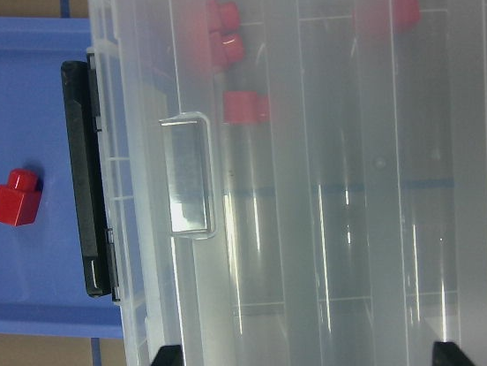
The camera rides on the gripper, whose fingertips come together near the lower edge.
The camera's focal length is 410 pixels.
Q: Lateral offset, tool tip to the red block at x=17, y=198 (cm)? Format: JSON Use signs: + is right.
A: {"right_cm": -28.6}
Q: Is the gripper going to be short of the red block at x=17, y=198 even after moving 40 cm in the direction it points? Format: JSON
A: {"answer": false}
